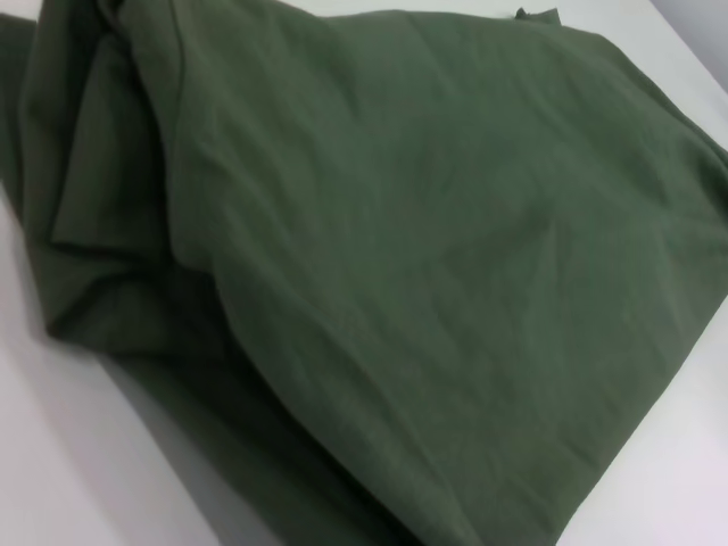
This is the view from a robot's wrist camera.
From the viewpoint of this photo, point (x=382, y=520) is 23.1 cm away.
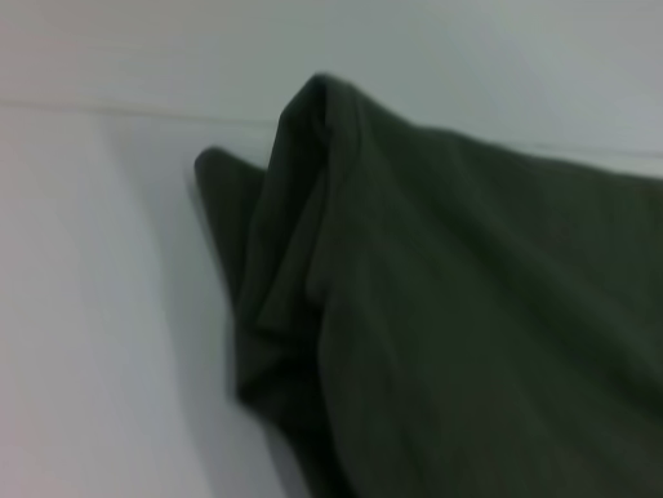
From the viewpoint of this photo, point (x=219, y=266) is 29.7 cm away.
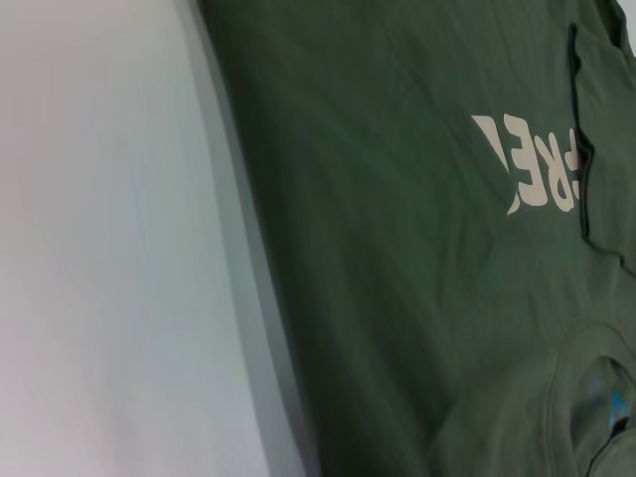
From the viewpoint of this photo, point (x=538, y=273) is 32.8 cm away.
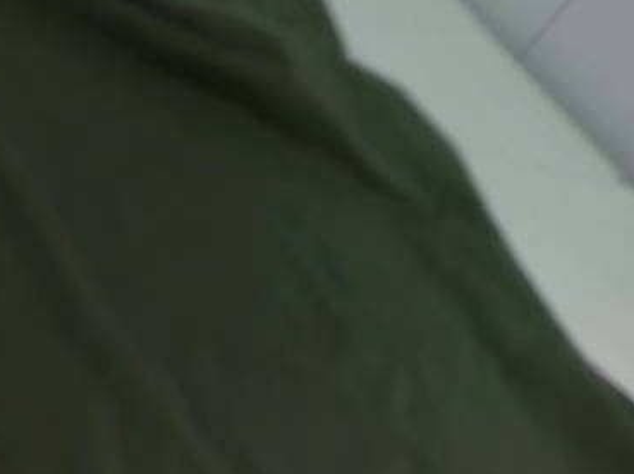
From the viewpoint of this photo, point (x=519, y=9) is 108.9 cm away.
